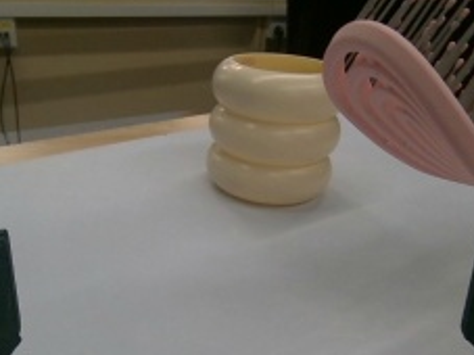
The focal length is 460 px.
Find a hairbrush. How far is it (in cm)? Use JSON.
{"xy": [460, 122], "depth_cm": 12.0}
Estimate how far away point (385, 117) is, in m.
0.151
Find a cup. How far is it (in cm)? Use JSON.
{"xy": [272, 130], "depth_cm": 32.4}
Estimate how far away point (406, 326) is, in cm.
24.8
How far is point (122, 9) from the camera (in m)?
1.472
